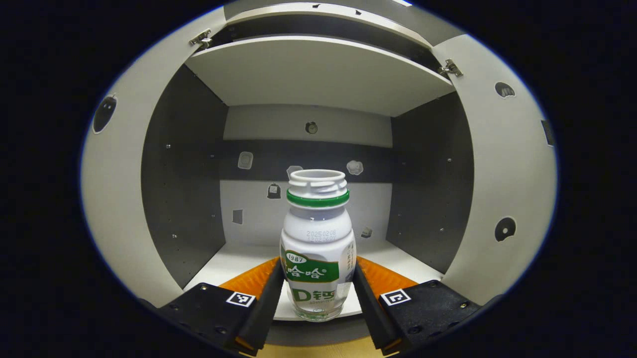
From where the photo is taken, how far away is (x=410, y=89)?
0.230 meters

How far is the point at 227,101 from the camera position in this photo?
1.035ft

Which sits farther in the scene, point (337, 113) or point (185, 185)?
point (337, 113)

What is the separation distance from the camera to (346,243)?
8.8cm

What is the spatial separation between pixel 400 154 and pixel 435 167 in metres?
0.141

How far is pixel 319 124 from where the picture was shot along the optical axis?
396 millimetres

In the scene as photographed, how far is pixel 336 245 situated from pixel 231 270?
0.999ft

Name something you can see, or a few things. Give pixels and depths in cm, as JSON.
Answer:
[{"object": "white bottle", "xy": [317, 248], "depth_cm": 8.0}]

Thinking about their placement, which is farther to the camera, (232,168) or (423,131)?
(232,168)

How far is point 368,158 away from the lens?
1.371ft

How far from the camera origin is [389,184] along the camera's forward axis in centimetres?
43.3

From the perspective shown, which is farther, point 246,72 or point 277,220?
point 277,220

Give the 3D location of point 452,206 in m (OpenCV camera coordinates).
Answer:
(0.249, 0.053, 0.213)

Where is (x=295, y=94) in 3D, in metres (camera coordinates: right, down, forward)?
(-0.052, -0.232, 0.321)

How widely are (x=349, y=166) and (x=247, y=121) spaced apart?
30.8cm

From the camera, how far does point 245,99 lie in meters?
0.323

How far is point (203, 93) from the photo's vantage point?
211 mm

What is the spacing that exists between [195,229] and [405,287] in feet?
1.096
